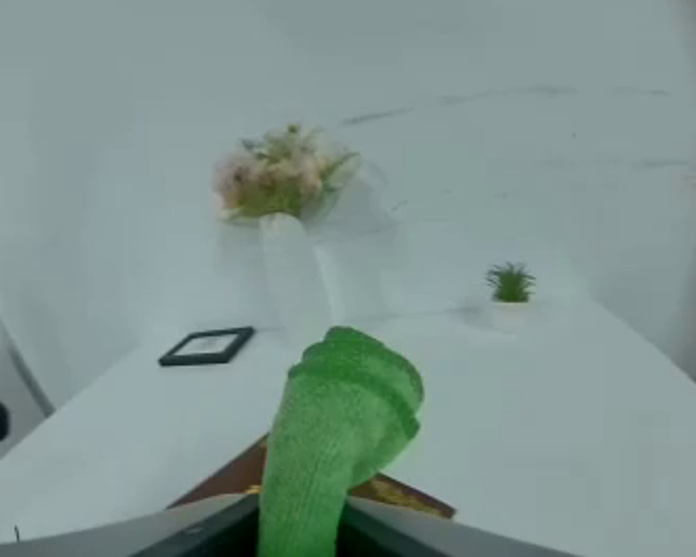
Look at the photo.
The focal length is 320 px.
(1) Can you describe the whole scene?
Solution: A white surface stands against pale walls with a few dark streaks. Towards the back are a white vase of pink and cream flowers and a small green plant in a white pot, with a dark frame lying to the left. In the foreground, a green fabric-like object is held above a flat brown item with gold markings.
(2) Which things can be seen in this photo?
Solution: There is a vase of flowers, a small potted plant, a dark frame, a flat brown item and a green fabric-like object on a white surface.
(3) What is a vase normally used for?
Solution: A vase is normally used to hold and display flowers.
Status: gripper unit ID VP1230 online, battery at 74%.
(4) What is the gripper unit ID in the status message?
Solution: The gripper unit ID is VP1230.
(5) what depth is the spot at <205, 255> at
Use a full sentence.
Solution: From the viewpoint of this photo, the spot at <205, 255> is 550 millimetres away.
